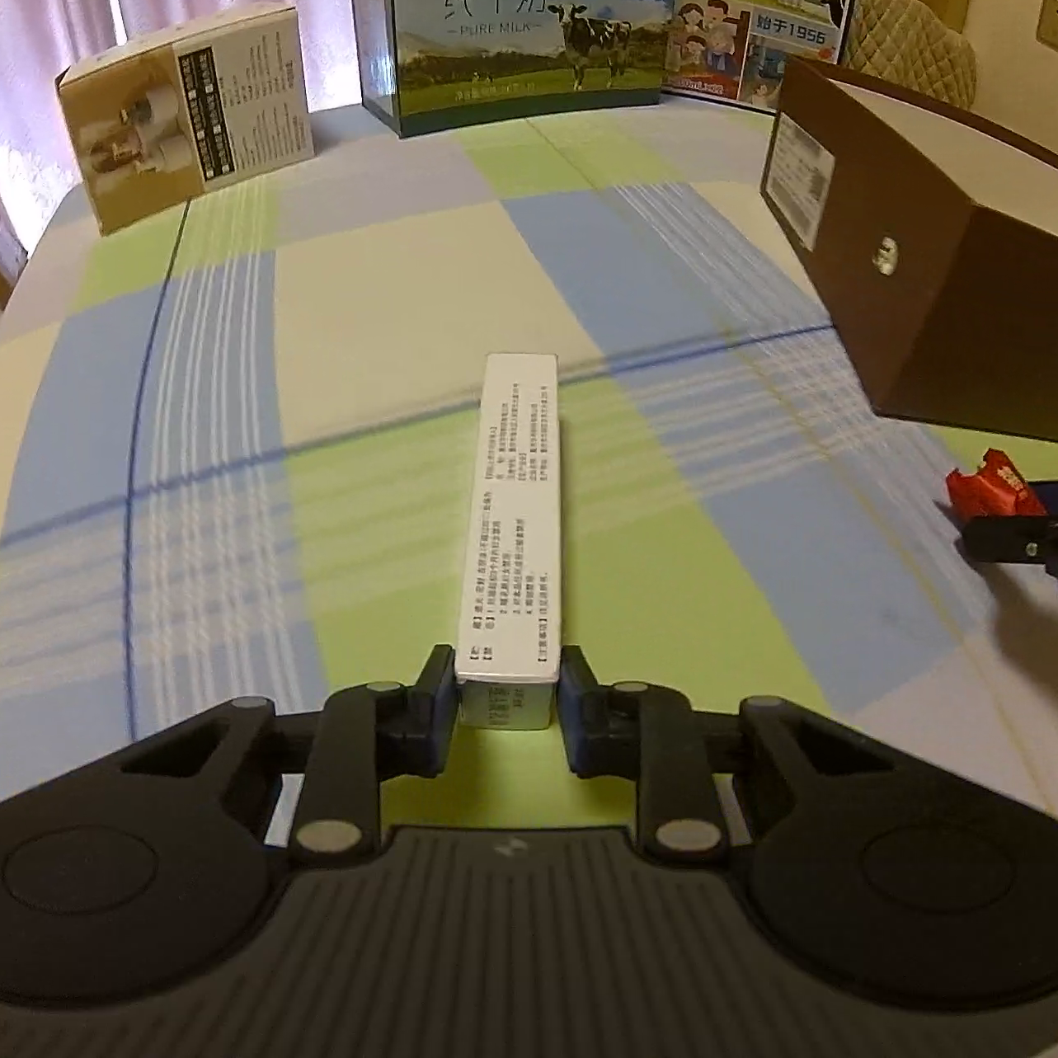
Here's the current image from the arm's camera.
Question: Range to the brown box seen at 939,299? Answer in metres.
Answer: ~0.201 metres

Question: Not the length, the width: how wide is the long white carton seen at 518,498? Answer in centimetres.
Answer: ~2.5 centimetres

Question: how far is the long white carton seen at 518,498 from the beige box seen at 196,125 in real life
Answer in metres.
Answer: ~0.398 metres

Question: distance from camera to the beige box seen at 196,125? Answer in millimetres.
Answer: ~341 millimetres

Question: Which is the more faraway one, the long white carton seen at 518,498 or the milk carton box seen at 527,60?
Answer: The milk carton box

